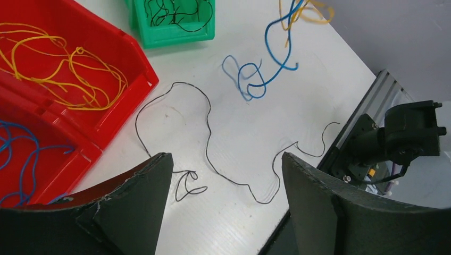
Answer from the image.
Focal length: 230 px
Q1. Pushing it toward the image centre, which direction does the red bin at (132, 69) go: right or left?
A1. Right

Q2. If I pad the canvas so the red bin at (132, 69) ends up centred, which side needs no padding, left or right?
A2. Right

